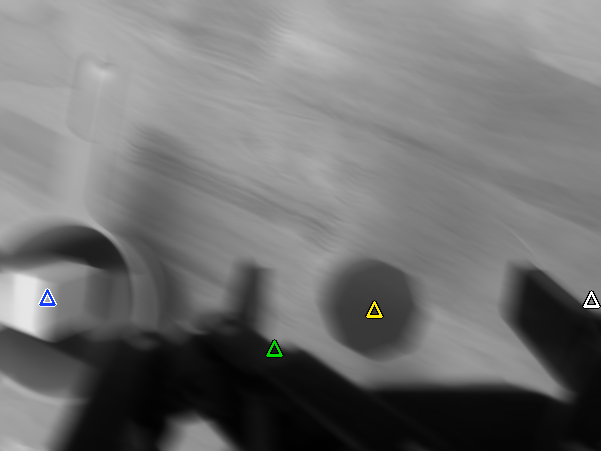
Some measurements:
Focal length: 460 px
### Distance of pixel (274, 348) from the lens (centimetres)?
10.2 centimetres.

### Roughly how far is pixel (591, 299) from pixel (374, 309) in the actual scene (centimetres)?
14.9 centimetres.

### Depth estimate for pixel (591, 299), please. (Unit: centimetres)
25.3 centimetres.

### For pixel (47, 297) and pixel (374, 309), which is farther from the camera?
Pixel (47, 297).

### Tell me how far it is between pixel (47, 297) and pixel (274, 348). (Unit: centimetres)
16.1 centimetres.

